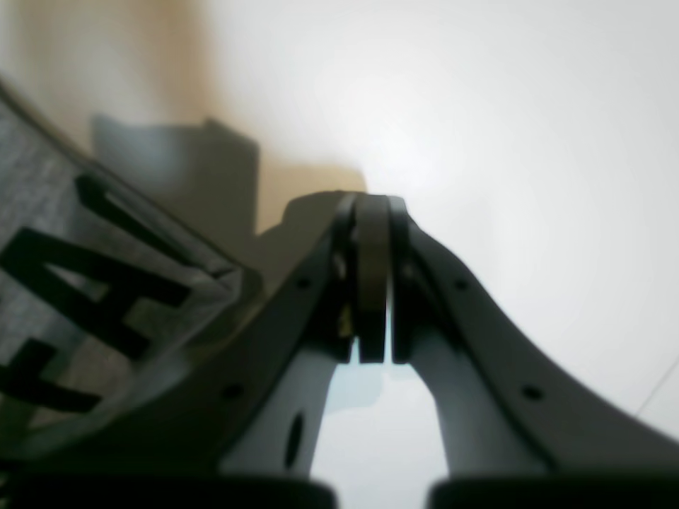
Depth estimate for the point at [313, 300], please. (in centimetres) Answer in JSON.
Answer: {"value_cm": 7.9}
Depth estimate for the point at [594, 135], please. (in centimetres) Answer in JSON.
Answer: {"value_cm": 12.7}
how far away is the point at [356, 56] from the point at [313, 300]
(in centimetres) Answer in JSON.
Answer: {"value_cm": 7.5}
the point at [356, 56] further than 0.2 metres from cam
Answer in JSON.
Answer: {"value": false}
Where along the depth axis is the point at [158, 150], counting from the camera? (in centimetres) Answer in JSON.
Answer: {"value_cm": 11.4}
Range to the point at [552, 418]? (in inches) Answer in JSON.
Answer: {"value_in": 2.0}
